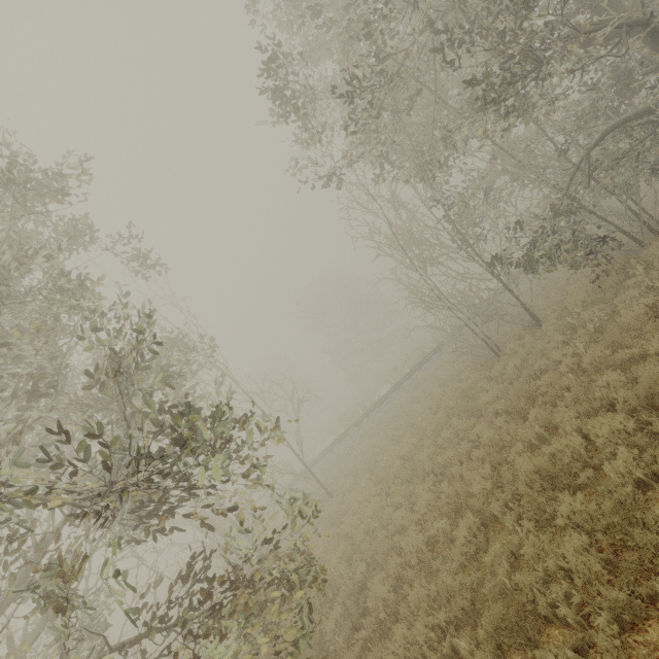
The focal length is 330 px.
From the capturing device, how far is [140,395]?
7152mm

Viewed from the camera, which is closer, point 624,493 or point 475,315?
point 624,493

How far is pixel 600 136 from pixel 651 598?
1122 cm

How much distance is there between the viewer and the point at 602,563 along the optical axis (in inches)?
155

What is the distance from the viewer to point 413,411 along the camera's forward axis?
679 inches

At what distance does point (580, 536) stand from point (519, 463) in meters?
2.33

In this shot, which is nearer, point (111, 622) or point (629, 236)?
point (629, 236)

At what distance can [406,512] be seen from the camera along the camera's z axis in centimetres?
906

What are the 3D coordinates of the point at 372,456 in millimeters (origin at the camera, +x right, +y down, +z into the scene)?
(2057, 6121, 15859)

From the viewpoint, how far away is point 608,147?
34.4ft

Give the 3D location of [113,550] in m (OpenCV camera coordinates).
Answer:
(-1.67, 1.71, 2.55)

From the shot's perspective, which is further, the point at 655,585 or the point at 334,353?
the point at 334,353

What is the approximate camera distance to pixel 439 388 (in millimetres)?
16969

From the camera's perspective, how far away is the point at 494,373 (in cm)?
1217

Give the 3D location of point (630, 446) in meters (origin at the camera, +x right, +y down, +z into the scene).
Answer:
(4.78, 1.85, 5.23)

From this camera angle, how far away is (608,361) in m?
7.52

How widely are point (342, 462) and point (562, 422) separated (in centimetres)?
1474

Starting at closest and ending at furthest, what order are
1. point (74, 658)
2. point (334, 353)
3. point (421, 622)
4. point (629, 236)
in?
point (74, 658) → point (421, 622) → point (629, 236) → point (334, 353)

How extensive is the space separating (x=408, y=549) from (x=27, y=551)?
24.5 ft

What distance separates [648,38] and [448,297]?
914 centimetres

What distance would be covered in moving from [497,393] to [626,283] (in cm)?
479

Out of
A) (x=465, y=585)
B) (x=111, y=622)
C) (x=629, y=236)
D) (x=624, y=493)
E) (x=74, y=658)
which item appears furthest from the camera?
(x=111, y=622)

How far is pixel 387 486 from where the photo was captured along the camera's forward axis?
11844 millimetres
